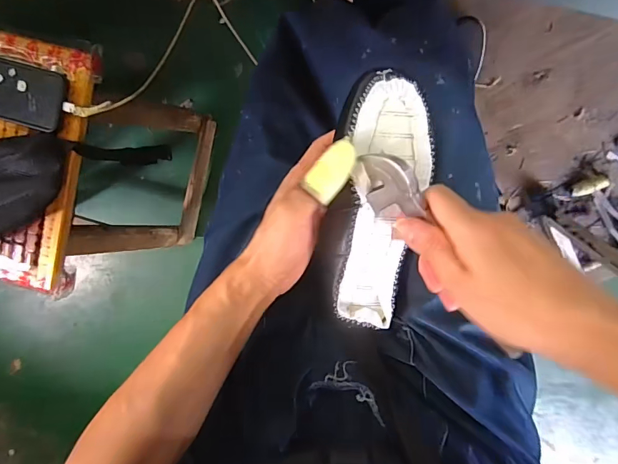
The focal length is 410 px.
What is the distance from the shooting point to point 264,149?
0.480 metres

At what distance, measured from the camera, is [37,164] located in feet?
1.693

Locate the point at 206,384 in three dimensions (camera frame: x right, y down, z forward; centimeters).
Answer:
(-8.8, 12.9, 34.0)

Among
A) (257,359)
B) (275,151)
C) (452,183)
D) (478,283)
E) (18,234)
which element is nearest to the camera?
(478,283)

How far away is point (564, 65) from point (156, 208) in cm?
92.4

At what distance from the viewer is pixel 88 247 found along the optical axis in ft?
2.302

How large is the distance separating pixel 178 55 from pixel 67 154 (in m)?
0.519

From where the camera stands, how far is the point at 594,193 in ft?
2.872

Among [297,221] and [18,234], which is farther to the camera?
[18,234]

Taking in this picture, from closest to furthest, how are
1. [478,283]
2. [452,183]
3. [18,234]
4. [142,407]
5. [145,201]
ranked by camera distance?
[478,283], [142,407], [452,183], [18,234], [145,201]

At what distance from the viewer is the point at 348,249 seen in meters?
0.376

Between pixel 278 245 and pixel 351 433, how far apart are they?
0.181m

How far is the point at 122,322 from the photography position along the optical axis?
1090mm

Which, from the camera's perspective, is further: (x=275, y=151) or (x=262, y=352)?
(x=275, y=151)

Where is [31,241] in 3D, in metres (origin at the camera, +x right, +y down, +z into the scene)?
(-0.409, 0.014, 0.560)

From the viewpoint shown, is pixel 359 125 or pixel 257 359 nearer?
pixel 359 125

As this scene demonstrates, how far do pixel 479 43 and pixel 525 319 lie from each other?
2.237 feet

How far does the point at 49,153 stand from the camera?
52.6cm

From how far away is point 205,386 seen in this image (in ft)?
1.118

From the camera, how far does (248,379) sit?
1.346 ft

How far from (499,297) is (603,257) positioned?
1.901 feet

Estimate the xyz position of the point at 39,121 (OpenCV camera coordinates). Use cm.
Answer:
(-36.7, -15.1, 51.8)

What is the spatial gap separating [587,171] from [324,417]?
784mm
